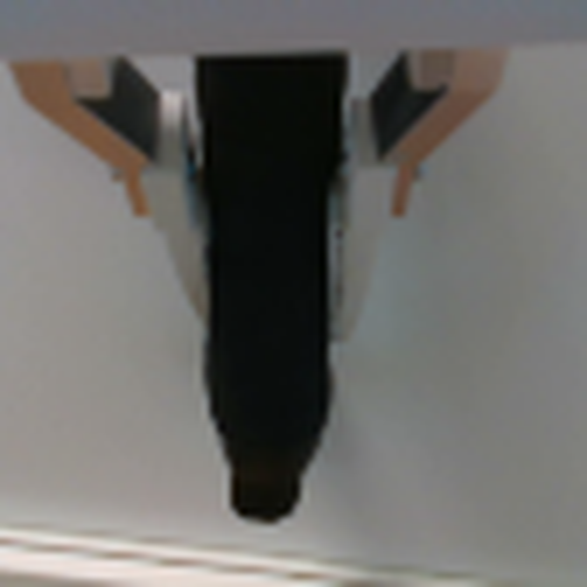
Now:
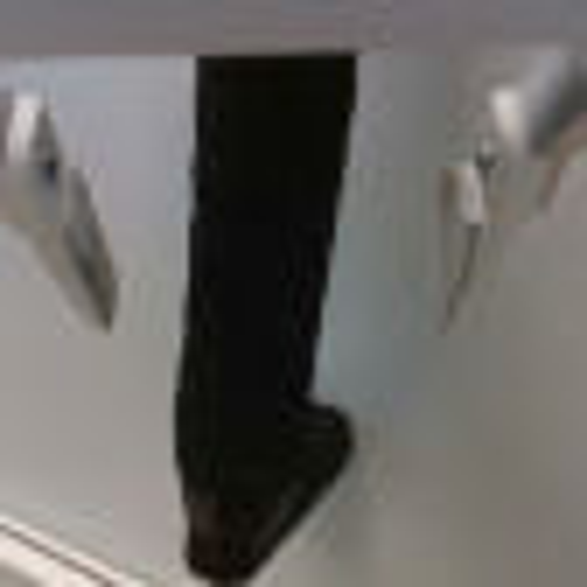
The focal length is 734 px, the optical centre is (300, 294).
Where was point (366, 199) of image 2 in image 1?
out of view
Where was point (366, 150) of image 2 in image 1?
out of view
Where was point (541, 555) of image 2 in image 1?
[50, 359]
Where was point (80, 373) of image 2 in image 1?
out of view
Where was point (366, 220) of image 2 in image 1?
out of view
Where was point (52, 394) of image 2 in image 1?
out of view
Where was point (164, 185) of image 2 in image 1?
out of view
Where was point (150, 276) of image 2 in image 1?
out of view
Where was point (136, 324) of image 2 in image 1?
out of view
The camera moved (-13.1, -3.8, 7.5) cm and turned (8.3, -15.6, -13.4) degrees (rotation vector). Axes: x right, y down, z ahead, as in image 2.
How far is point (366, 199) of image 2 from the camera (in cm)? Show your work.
Same point in image 1: out of view, so can't triangulate
Depth ~ 27.9 cm
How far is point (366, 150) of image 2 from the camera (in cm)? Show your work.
Same point in image 1: out of view, so can't triangulate
Depth ~ 27.3 cm
